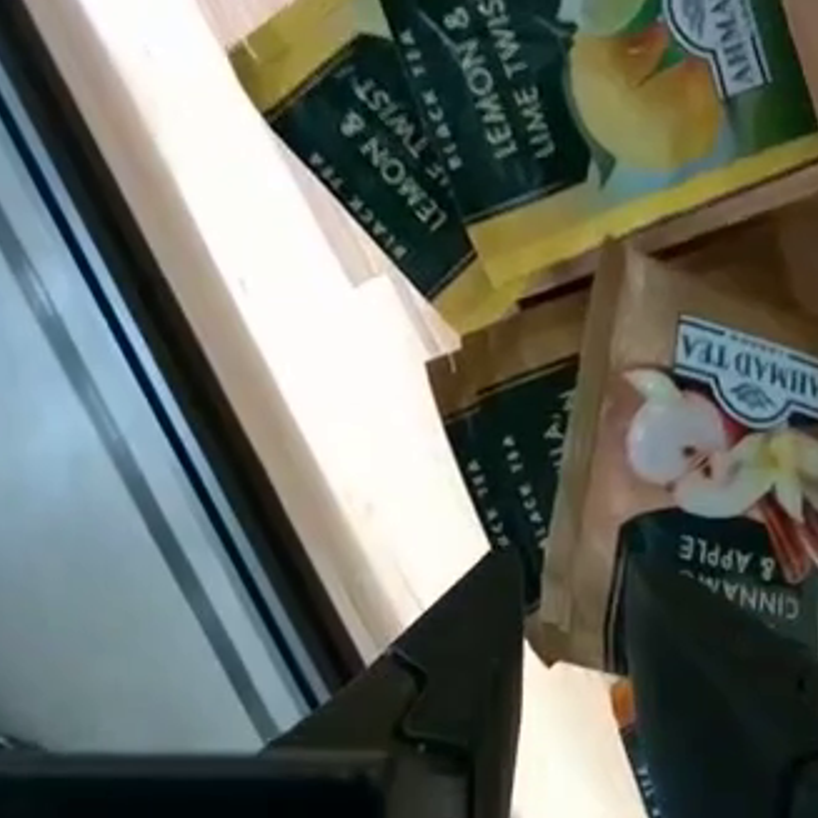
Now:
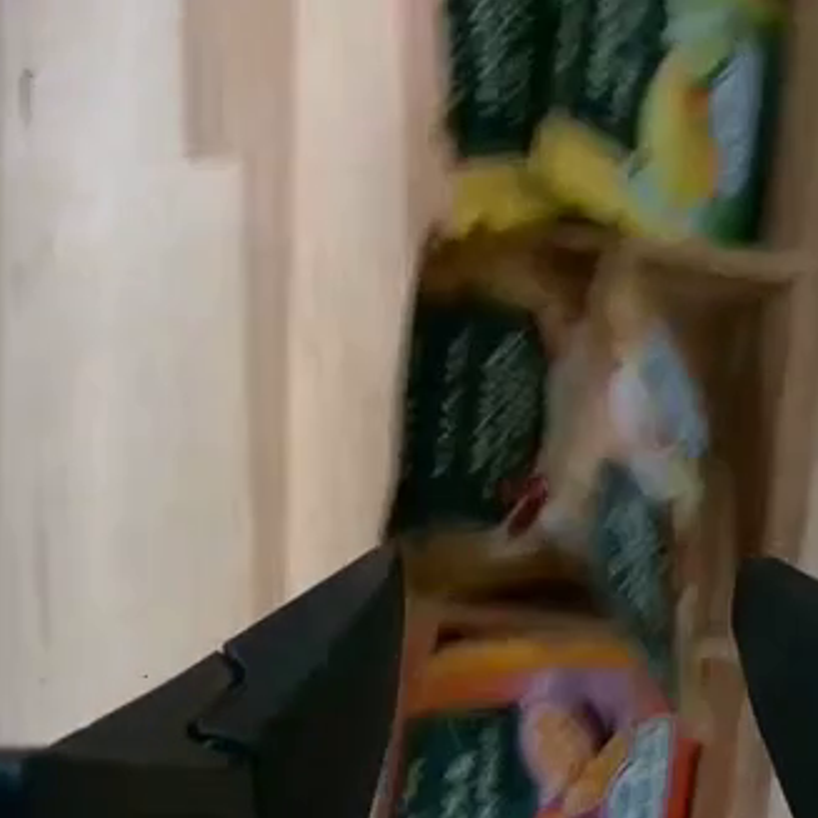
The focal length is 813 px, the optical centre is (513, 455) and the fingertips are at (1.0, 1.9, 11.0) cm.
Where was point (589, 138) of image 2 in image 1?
[532, 208]
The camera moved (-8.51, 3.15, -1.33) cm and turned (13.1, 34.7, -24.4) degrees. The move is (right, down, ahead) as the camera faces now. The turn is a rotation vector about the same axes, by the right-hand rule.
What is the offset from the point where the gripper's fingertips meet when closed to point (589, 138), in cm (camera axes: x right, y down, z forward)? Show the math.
In image 1: (532, 208)
Lens distortion: small
With the camera's turn undone = (532, 208) rotated by (-13.1, -34.7, 24.4) degrees = (86, 298)
Shift in x = 86 - 589 = -503 px
Pixels from centre = 86 - 513 = -427 px
Depth = (focal length * move right - pixels from centre * move ahead) / shift = (813 * (-8.51) - (-427) * (-1.33)) / (-503) = (-6918.63 - 567.91) / (-503) = -7486.54 / (-503) = 14.9 cm
Right of the camera = (x - centre x) * depth / focal length = (589 - 513) * 14.9 / 813 = 1.4 cm
Down from the camera = (y - centre y) * depth / focal length = (138 - 455) * 14.9 / 813 = -5.8 cm
Offset = (right, down, depth) - fingertips = (1.4, -5.8, 14.9) - (1.0, 1.9, 11.0) = (0.4, -7.7, 3.9) cm
If I closed now, would that point be between the fingertips? no
